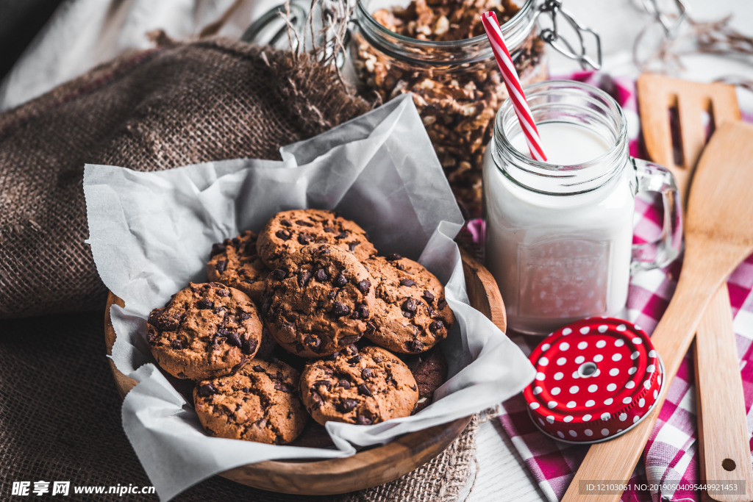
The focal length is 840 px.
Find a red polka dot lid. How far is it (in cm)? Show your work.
Pixel: (593, 379)
Opposite edges: (531, 415), (653, 346)
Apparent span = sqrt((653 - 531)**2 + (415 - 346)**2) = 140 px
Actual span ~ 7.7 cm
Depth = focal length * actual span / apparent span = 840 * 7.7 / 140 = 46.2 cm
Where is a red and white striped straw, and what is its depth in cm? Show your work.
Pixel: (512, 84)
Opposite edges: (485, 12), (541, 161)
Apparent span = sqrt((541 - 485)**2 + (161 - 12)**2) = 159 px
Actual span ~ 8.2 cm
Depth = focal length * actual span / apparent span = 840 * 8.2 / 159 = 43.3 cm
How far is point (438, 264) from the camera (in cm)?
47.8
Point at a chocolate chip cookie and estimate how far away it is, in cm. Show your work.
Pixel: (357, 386)
Opposite edges: (301, 388), (416, 385)
Apparent span = sqrt((416 - 301)**2 + (388 - 385)**2) = 115 px
Actual span ~ 5.7 cm
Depth = focal length * actual span / apparent span = 840 * 5.7 / 115 = 41.6 cm
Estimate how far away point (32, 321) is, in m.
0.526
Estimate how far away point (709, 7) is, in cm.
64.4
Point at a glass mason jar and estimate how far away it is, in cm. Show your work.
Pixel: (569, 214)
Opposite edges: (567, 322), (573, 83)
Apparent span = sqrt((573 - 567)**2 + (322 - 83)**2) = 239 px
Actual span ~ 13.2 cm
Depth = focal length * actual span / apparent span = 840 * 13.2 / 239 = 46.4 cm
